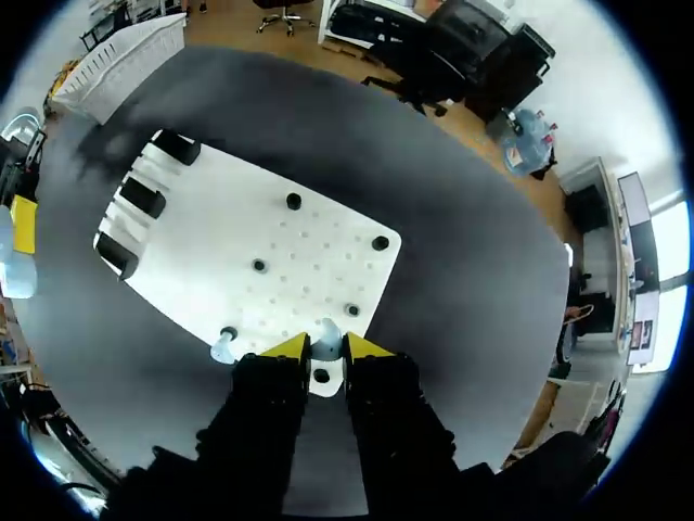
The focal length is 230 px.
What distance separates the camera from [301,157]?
20.8cm

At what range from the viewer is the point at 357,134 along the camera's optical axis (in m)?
0.22

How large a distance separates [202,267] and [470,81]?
1238 millimetres

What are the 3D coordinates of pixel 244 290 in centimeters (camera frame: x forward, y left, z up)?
(17.3, 7.2, -3.0)

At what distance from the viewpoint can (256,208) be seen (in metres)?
0.19

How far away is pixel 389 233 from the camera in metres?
0.20

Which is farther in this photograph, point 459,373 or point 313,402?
point 459,373

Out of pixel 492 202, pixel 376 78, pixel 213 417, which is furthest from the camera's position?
pixel 376 78

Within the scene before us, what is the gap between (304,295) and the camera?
180 mm

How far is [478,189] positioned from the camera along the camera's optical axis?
0.795ft

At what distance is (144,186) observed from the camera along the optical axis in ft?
0.50

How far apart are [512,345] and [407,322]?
0.18 metres

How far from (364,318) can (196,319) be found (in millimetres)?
142

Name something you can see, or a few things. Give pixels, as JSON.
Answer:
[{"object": "small white earbud", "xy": [329, 343]}]

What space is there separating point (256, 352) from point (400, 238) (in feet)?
0.52

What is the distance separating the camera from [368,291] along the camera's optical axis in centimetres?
18.9

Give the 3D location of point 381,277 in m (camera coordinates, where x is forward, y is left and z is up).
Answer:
(0.193, -0.040, -0.021)
